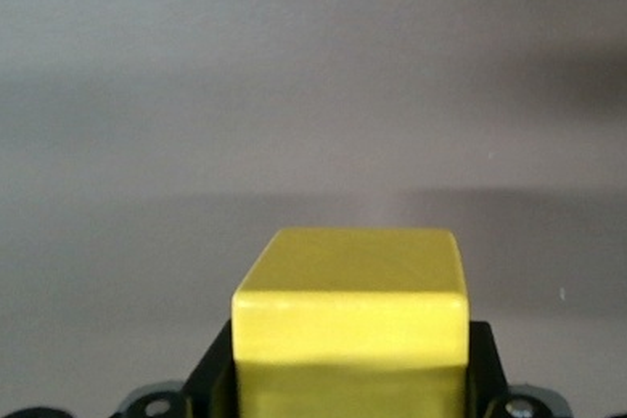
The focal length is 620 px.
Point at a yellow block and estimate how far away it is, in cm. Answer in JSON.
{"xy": [351, 319], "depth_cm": 12.9}
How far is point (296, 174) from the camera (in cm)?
25.5
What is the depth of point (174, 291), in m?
0.266
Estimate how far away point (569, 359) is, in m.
0.263
